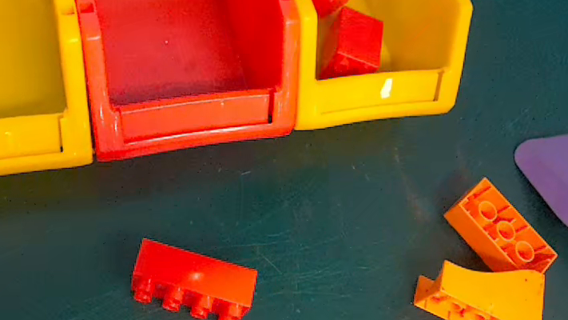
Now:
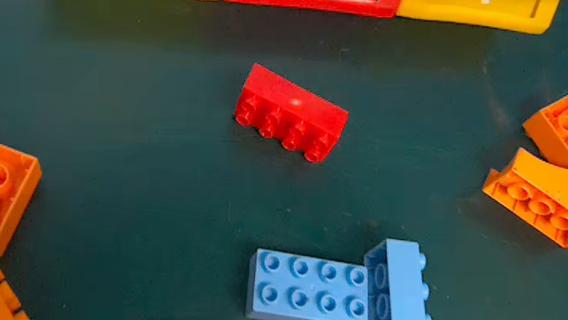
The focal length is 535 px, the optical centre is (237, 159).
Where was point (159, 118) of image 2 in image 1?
[42, 319]
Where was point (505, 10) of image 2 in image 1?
[406, 100]
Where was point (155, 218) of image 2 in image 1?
out of view
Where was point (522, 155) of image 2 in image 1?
[448, 268]
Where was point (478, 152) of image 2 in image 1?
[404, 258]
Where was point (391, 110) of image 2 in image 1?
[306, 233]
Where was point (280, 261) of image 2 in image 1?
out of view
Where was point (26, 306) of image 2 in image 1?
out of view
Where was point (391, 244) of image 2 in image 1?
out of view
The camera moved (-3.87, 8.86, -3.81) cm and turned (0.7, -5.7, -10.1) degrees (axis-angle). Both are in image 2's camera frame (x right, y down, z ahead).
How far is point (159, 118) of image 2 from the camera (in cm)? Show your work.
Same point in image 1: (42, 319)
Lens distortion: small, but non-square pixels can throw off triangulation
Depth ≈ 33.2 cm
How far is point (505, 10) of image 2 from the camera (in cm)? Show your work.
Same point in image 1: (406, 100)
Lens distortion: small, but non-square pixels can throw off triangulation
Depth ≈ 37.8 cm
